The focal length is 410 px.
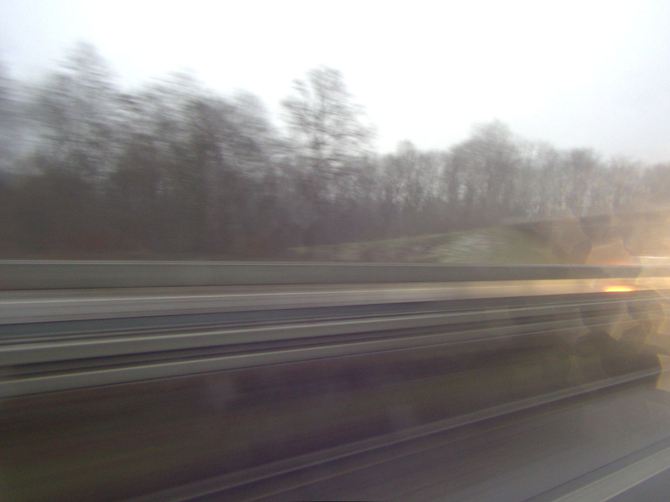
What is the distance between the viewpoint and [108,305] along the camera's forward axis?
3274 millimetres

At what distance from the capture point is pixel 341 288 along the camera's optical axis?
4.06m

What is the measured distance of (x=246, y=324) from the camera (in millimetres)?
3632

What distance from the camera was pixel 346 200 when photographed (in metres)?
49.5

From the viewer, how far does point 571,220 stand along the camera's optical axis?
44453 millimetres

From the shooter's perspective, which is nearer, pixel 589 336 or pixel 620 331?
pixel 589 336

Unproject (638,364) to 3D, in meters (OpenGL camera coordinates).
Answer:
(3.85, -1.39, -5.20)

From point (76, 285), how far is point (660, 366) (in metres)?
6.76

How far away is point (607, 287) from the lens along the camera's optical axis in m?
7.16

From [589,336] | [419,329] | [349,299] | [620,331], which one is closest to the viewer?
[419,329]

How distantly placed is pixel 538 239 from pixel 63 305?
50214 millimetres

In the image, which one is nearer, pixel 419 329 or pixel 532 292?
pixel 419 329

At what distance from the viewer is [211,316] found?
12.3ft

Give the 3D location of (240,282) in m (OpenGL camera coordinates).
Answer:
(-0.81, -0.26, -3.54)

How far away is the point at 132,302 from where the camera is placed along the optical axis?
10.6 feet

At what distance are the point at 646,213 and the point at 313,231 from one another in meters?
32.7

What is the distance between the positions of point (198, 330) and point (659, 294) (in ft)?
26.1

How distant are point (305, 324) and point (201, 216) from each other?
31.8 metres

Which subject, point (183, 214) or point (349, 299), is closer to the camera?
point (349, 299)

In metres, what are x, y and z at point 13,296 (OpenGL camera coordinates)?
(-2.16, -0.29, -2.78)

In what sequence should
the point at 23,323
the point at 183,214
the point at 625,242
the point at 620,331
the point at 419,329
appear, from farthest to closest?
the point at 625,242 > the point at 183,214 > the point at 620,331 > the point at 419,329 > the point at 23,323

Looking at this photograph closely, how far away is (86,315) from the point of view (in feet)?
11.3

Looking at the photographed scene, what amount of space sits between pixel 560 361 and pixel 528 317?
0.62 m
